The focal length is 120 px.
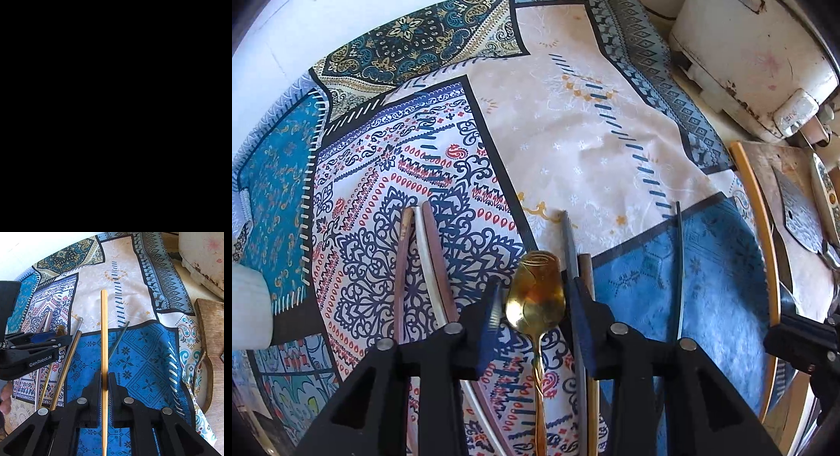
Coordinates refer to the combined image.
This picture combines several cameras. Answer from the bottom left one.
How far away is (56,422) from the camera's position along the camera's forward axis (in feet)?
0.20

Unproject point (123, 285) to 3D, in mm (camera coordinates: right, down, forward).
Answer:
(26, -124, 240)

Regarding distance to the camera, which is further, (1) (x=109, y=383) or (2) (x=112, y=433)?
(2) (x=112, y=433)

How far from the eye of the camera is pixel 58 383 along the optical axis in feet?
0.65

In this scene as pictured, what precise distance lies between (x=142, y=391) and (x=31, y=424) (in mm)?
153

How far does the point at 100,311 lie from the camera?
23.3 centimetres

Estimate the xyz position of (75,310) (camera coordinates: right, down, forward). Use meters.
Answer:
(-0.075, -0.070, 0.244)

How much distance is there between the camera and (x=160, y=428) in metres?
0.06

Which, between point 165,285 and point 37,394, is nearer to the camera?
point 37,394

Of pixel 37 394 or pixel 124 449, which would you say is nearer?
pixel 124 449

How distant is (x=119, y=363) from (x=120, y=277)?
0.18 meters

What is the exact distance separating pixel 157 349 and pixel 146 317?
55mm

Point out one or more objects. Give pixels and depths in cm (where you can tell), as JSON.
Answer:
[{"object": "thin dark chopstick", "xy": [119, 340], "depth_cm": 20.2}, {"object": "yellow bamboo chopstick", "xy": [104, 334], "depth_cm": 12.4}, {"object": "white rice cooker", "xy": [222, 253]}]

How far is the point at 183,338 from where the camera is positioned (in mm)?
179

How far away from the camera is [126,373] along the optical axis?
0.603ft

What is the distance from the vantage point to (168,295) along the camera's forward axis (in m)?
0.21

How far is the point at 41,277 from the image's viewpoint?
0.35 metres

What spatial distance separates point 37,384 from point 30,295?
311 mm
